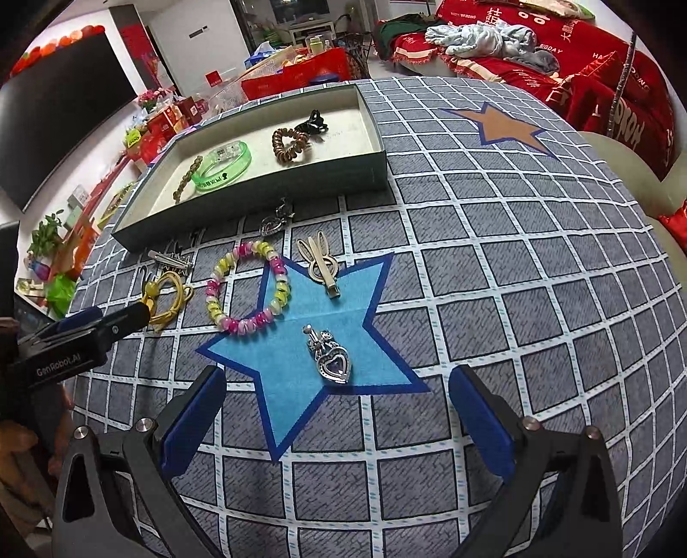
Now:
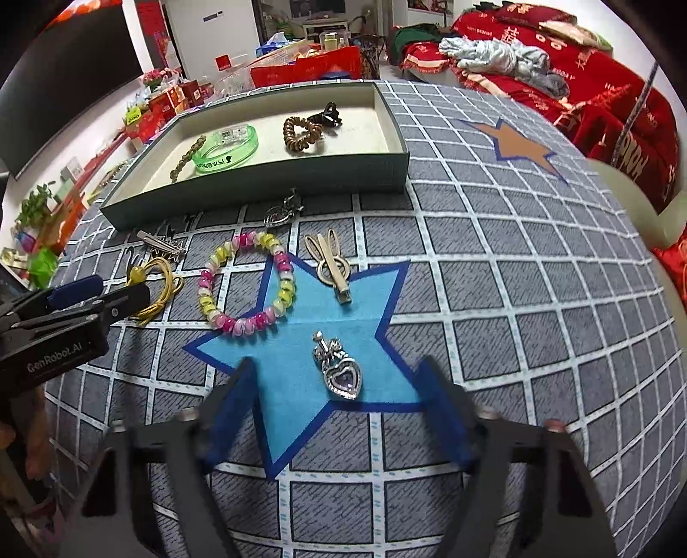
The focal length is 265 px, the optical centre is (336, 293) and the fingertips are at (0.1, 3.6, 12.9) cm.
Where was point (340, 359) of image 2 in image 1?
[330, 347]
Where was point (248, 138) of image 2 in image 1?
[242, 153]
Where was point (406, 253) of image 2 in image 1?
[390, 245]
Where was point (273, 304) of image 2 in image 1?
[271, 304]
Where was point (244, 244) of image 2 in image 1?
[243, 253]
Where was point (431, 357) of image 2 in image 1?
[416, 341]
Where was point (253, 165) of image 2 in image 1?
[247, 180]
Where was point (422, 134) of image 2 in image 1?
[406, 128]
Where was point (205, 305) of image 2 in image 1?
[212, 311]
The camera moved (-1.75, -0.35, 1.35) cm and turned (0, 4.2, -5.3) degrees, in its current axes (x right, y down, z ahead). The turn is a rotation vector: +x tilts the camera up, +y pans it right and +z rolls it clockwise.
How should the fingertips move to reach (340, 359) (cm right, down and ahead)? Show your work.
Match in image 1: (330, 347)
Lens distortion: small
Corrected for the turn = (330, 347) rotated by (0, -4.2, 5.3) degrees = (306, 346)
Shift in x = 306 − 340 = -34 px
Pixels from centre = 306 − 336 = -30 px
Depth = (focal length × move right − pixels from centre × move ahead) ÷ shift = (265 × (-1.75) − (-30) × 1.35) ÷ (-34) = (-463.75 − (-40.5)) ÷ (-34) = -423.25 ÷ (-34) = 12.4 cm
Right of the camera = (x − centre x) × depth ÷ focal length = (340 − 336) × 12.4 ÷ 265 = 0.2 cm
Down from the camera = (y − centre y) × depth ÷ focal length = (359 − 293) × 12.4 ÷ 265 = 3.1 cm
From the fingertips = (right, down, depth) − fingertips = (0.2, 3.1, 12.4) − (0.1, 3.6, 12.9) = (0.1, -0.5, -0.5) cm
Between the fingers? yes
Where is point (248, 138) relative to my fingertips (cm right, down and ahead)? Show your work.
Match in image 1: (242, 153)
Lens distortion: too large to triangulate
Depth ≈ 22.3 cm
Right of the camera ≈ -8.8 cm
Down from the camera ≈ -15.6 cm
From the fingertips = (right, down, depth) − fingertips = (-8.8, -15.6, 22.3) − (0.1, 3.6, 12.9) = (-8.9, -19.2, 9.4) cm
Between the fingers? no
